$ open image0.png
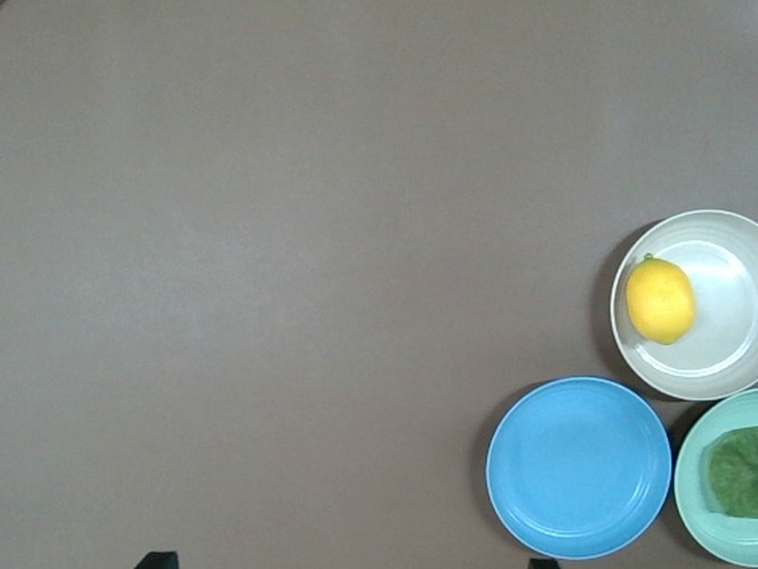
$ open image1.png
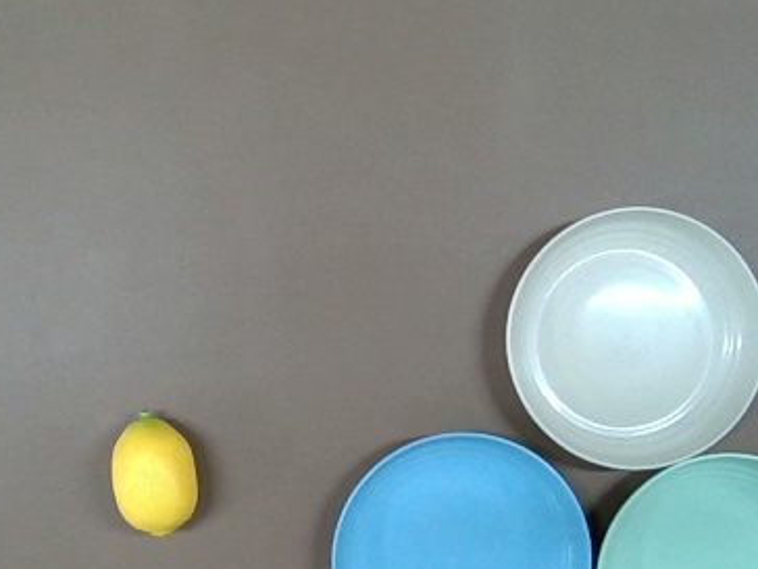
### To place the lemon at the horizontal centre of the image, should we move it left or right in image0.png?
Left.

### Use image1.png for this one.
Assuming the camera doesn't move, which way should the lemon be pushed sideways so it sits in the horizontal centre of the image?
Right.

